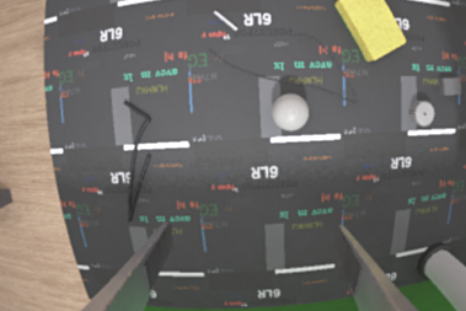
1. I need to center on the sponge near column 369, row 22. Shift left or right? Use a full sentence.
Horizontally, the sponge near column 369, row 22 is offset from the gripper to the right.
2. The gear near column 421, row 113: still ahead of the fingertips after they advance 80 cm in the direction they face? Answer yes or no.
no
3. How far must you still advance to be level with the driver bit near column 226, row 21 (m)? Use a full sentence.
The approach depth from the fingertips to the driver bit near column 226, row 21 is about 0.349 m.
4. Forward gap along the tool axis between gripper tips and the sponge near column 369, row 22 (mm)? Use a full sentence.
In the gripper's forward direction, the gap from the tips to the sponge near column 369, row 22 measures 325 mm.
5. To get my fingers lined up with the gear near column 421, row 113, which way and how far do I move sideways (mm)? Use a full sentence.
The left-right offset of the gear near column 421, row 113 with respect to the end effector is 294 mm to the right.
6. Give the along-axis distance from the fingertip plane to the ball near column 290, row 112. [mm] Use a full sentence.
Counting only the direction the gripper points, the ball near column 290, row 112 is ahead of the jaw tips by 297 mm.
